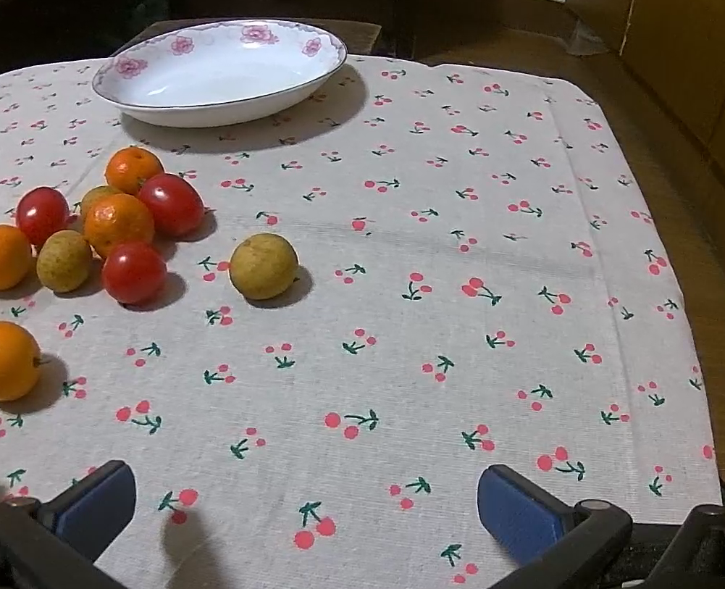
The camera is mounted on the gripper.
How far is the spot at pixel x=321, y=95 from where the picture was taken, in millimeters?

~385 millimeters

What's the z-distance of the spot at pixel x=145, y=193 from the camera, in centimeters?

~25.2 centimeters

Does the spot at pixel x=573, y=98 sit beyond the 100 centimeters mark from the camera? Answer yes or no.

no

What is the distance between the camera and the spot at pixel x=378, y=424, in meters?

~0.195 meters

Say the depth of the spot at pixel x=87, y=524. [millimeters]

~93 millimeters

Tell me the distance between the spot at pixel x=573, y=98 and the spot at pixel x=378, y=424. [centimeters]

~34.0 centimeters

